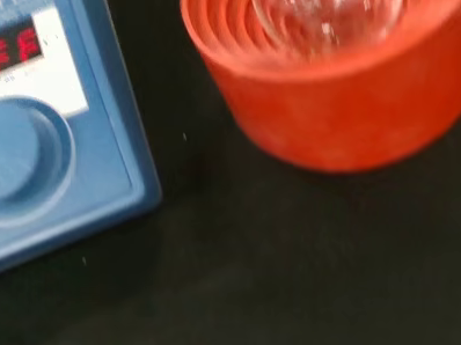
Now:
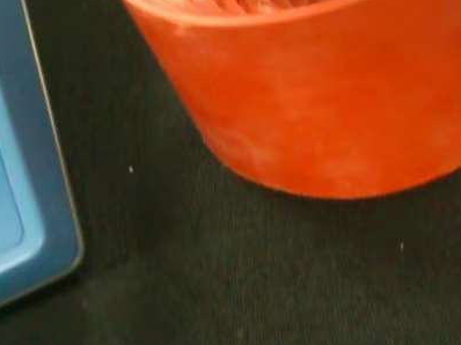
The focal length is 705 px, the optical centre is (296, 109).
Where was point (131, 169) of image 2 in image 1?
[185, 136]
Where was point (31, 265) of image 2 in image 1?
[136, 204]
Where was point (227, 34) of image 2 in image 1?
[265, 81]
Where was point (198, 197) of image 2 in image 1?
[232, 159]
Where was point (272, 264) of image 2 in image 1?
[281, 209]
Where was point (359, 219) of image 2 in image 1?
[337, 184]
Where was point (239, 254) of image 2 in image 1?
[259, 201]
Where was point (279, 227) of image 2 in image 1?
[286, 185]
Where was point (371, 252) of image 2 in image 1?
[343, 207]
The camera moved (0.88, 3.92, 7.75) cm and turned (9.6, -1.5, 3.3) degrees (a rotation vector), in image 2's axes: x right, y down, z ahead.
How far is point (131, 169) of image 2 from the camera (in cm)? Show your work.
Same point in image 1: (185, 136)
Lens distortion: small
With the camera's turn undone = (185, 136) rotated by (-9.6, 1.5, -3.3) degrees = (207, 262)
Parallax in y = 262 - 169 = 93 px
Pixels from centre = 262 - 109 = 153 px
Depth = (focal length × move down - pixels from centre × move ahead) / parallax = (705 × 3.92 - 153 × 7.75) / 93 = (2763.6 - 1185.75) / 93 = 1577.85 / 93 = 17.0 cm
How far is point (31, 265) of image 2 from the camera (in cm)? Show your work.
Same point in image 1: (136, 204)
Lens distortion: small
With the camera's turn undone = (136, 204) rotated by (-9.6, 1.5, -3.3) degrees = (159, 336)
Parallax in x = 159 - 31 = 128 px
Pixels from centre = 159 - 296 = -137 px
Depth = (focal length × move right - pixels from centre × move ahead) / parallax = (705 × 0.88 - (-137) × 7.75) / 128 = (620.4 - (-1061.75)) / 128 = 1682.15 / 128 = 13.1 cm
